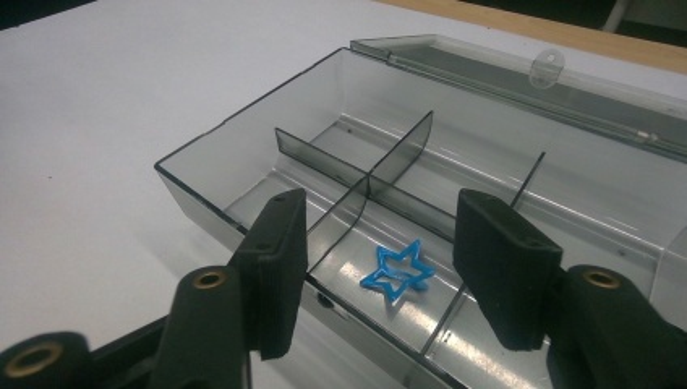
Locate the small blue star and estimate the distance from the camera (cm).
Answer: x=396, y=273, 15.1cm
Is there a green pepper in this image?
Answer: No.
